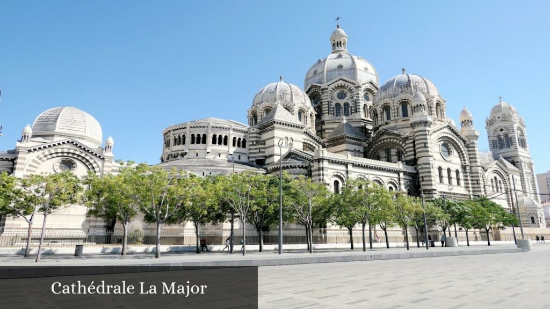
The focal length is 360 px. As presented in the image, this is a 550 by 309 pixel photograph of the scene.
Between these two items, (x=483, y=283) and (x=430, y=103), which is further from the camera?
(x=430, y=103)

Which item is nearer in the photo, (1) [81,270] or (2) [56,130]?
(1) [81,270]

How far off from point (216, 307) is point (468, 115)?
66.5m

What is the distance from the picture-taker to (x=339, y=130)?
60.6m

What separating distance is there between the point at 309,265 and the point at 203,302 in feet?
38.6

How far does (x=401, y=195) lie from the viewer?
37062 millimetres

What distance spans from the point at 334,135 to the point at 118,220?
1492 inches

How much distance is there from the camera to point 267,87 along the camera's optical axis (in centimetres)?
6316

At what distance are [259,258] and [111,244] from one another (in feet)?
61.8

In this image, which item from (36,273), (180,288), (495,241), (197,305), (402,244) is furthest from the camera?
(495,241)

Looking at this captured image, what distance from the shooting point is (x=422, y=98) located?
55094 mm

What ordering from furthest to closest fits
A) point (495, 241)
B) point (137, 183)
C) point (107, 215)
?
point (495, 241) → point (107, 215) → point (137, 183)

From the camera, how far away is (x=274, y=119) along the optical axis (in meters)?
51.4

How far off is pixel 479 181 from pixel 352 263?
147ft

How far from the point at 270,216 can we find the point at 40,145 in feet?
87.8

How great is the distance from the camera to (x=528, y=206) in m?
71.0

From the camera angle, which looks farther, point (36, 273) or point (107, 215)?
point (107, 215)

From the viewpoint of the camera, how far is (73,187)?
26.8 meters

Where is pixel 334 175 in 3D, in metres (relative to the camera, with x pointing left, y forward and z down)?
(-7.38, 44.09, 2.61)

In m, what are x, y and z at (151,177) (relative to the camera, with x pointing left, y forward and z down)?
(8.58, 24.81, 1.62)

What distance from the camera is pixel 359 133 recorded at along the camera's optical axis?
60562 millimetres

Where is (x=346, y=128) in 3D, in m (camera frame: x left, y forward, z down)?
(-11.97, 59.72, -4.35)

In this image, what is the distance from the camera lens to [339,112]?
67.9 metres
